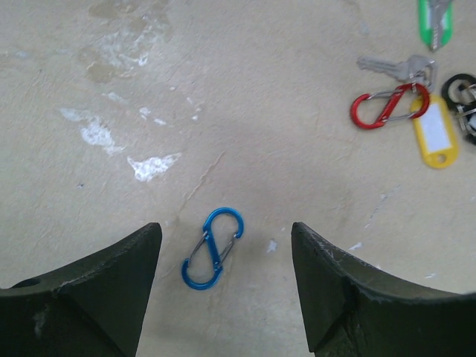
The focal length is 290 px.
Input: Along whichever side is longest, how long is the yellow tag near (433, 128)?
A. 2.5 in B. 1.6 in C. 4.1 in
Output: B
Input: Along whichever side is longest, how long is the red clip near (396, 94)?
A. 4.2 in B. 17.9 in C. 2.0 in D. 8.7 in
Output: C
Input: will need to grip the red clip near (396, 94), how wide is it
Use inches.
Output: 0.7 in.
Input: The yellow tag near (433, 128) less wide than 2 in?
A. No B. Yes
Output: B
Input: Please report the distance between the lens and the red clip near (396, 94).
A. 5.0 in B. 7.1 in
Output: B
